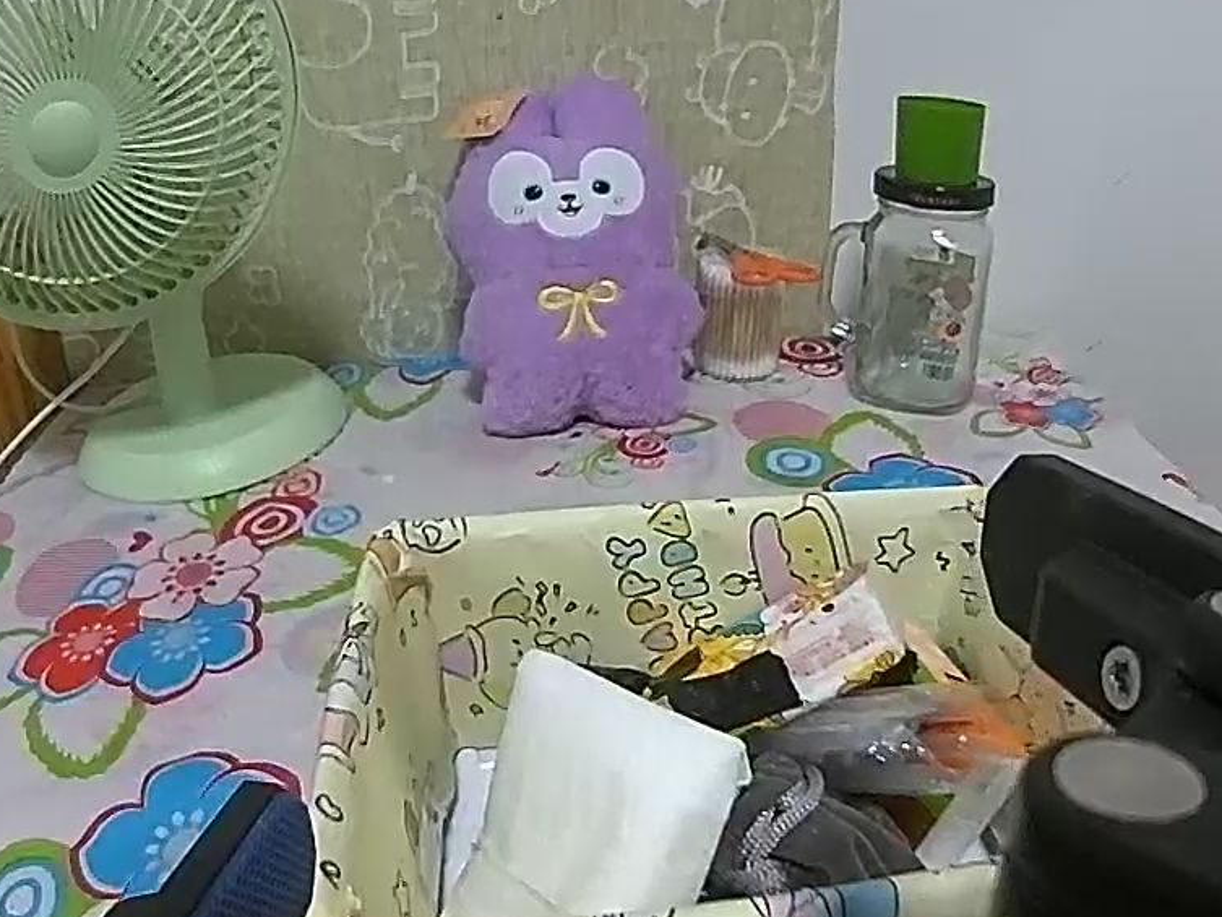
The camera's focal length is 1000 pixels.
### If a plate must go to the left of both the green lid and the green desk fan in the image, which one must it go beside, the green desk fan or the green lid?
The green desk fan

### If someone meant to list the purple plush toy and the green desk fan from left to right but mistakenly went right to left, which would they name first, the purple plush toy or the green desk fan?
The purple plush toy

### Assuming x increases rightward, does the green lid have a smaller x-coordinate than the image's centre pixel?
No

